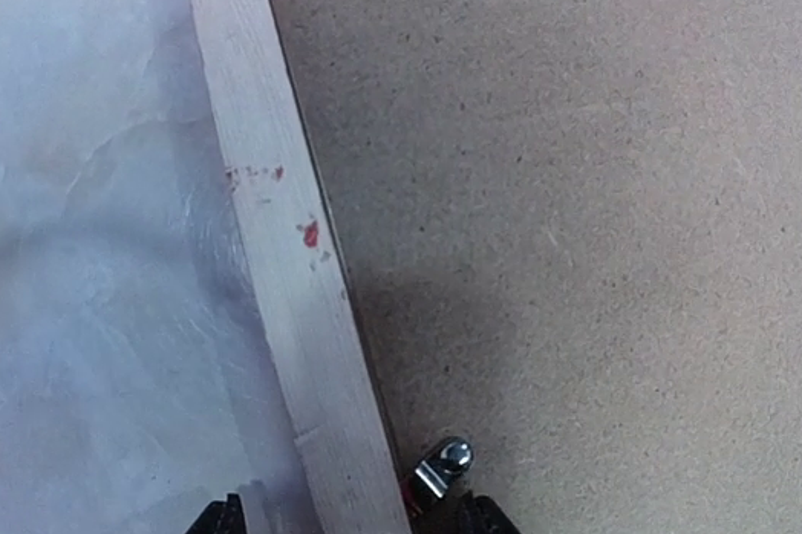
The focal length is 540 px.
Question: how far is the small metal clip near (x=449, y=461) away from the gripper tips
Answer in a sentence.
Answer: The small metal clip near (x=449, y=461) lies roughly 1.0 in from the fingertips.

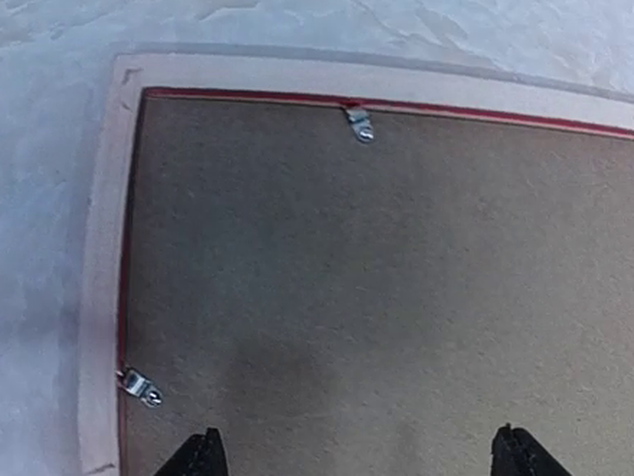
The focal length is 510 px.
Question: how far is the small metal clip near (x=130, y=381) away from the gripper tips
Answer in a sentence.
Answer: The small metal clip near (x=130, y=381) lies roughly 4.3 in from the fingertips.

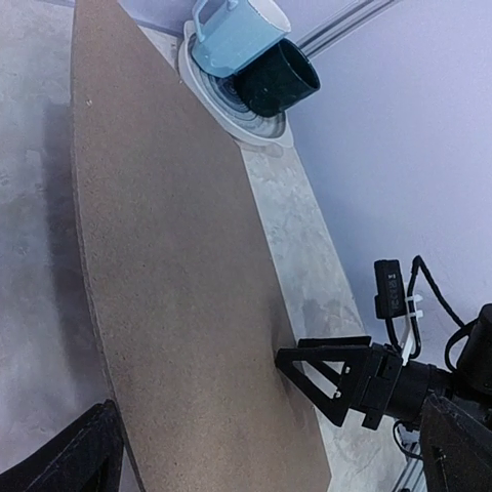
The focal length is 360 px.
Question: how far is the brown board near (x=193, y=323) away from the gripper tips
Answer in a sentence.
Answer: The brown board near (x=193, y=323) lies roughly 3.6 in from the fingertips.

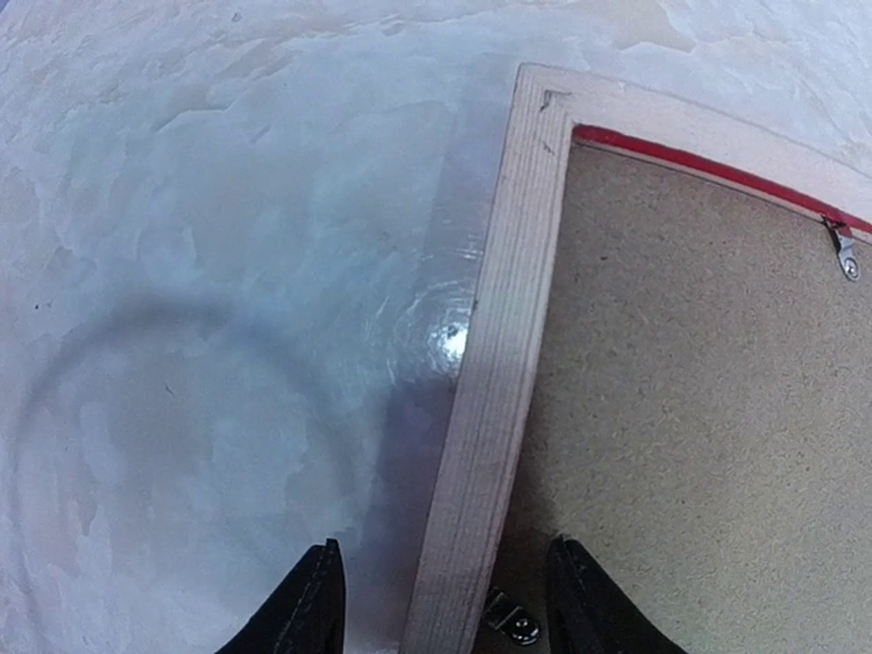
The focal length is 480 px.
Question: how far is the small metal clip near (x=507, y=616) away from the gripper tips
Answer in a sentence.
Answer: The small metal clip near (x=507, y=616) lies roughly 1.1 in from the fingertips.

